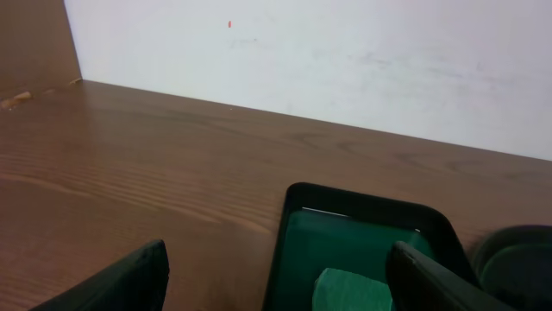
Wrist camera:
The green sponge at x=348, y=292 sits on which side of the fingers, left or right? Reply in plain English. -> Should be right.
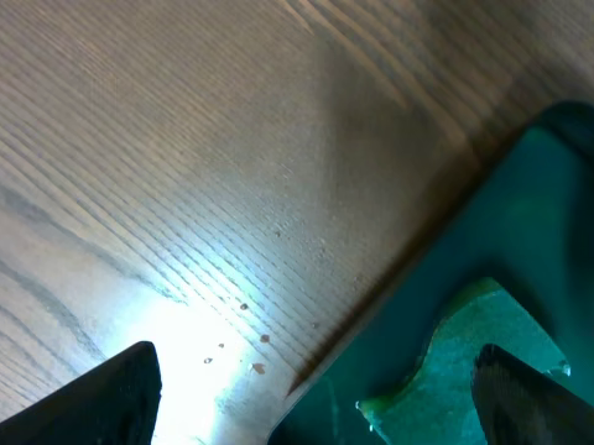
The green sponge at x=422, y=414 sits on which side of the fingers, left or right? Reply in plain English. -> Should be right.
